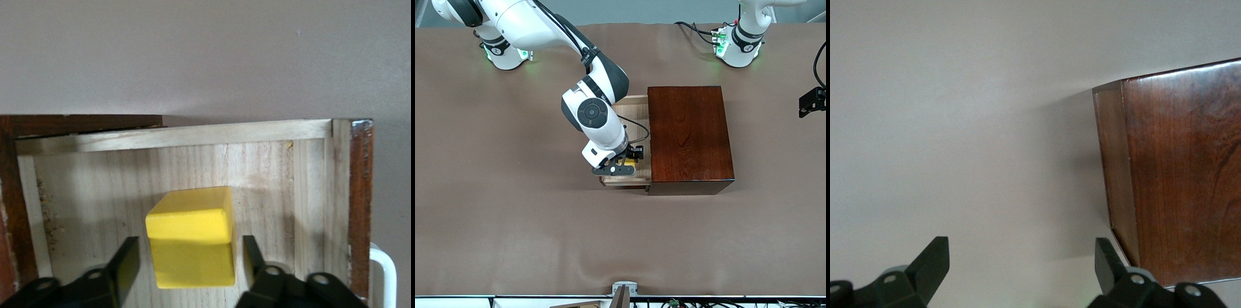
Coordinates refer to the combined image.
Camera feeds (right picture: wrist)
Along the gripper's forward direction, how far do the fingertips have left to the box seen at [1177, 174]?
20 cm in the pointing direction.
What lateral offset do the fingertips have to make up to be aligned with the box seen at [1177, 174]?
Something like 22 cm to the right.
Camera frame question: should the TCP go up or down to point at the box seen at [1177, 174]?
Nudge it up.
